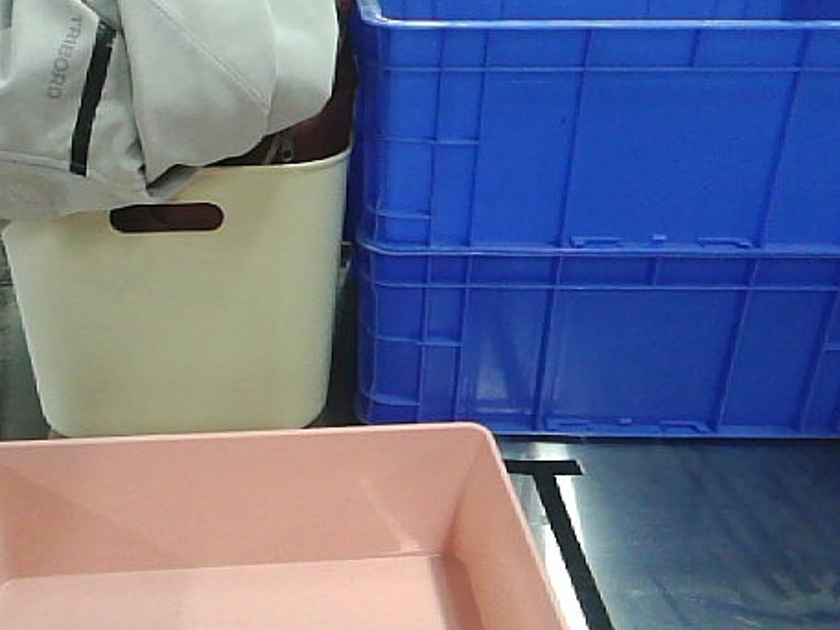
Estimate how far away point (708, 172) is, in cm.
62.8
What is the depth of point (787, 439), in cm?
70.8
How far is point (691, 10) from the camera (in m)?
0.87
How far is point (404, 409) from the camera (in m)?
0.71
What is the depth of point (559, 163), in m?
0.62
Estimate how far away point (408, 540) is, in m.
0.59
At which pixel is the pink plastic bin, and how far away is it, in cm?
(332, 579), 58.6 cm
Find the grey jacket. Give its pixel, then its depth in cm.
(146, 19), 48.4 cm
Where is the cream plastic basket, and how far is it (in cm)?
(233, 328), 66.3 cm
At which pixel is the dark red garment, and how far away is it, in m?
(328, 135), 0.639 m
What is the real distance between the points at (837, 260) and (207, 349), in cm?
45.4
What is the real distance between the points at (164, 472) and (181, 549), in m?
0.06
